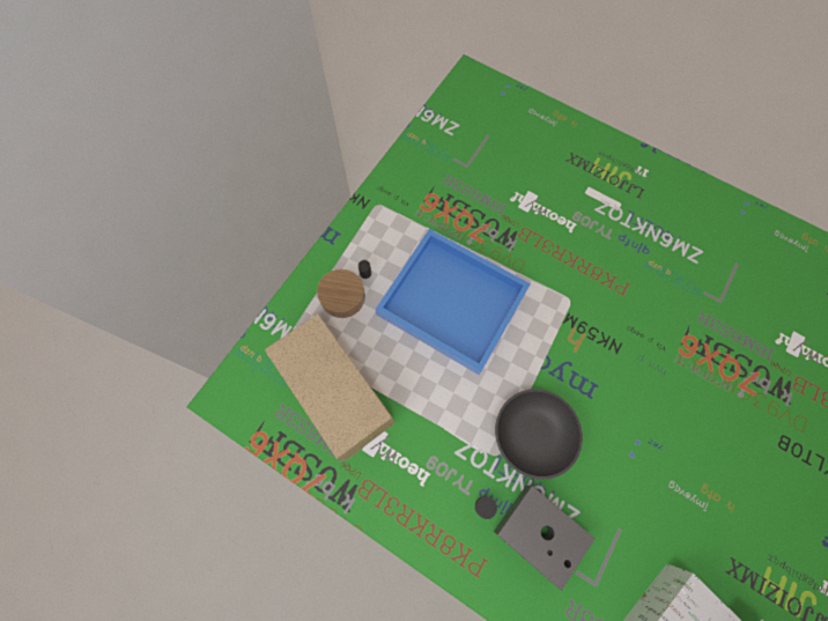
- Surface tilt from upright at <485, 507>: 89°
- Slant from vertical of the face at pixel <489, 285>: 90°
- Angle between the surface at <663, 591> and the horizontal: 90°
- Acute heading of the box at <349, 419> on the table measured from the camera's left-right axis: 53°
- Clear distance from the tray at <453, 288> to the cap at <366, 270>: 3.3 centimeters
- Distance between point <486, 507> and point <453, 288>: 25.5 centimeters
